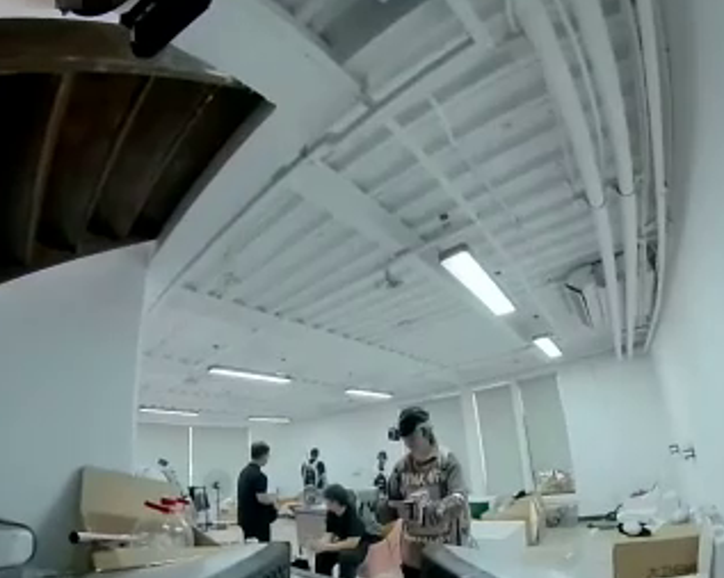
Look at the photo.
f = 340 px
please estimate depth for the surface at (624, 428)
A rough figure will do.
Along the camera's viewing axis, the surface at (624, 428) is 3.7m out.
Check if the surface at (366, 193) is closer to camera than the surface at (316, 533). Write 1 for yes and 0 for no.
1
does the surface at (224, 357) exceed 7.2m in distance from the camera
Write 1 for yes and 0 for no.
0
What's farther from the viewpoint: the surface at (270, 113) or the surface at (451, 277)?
From the camera's viewpoint, the farther of the surface at (270, 113) and the surface at (451, 277) is the surface at (451, 277).
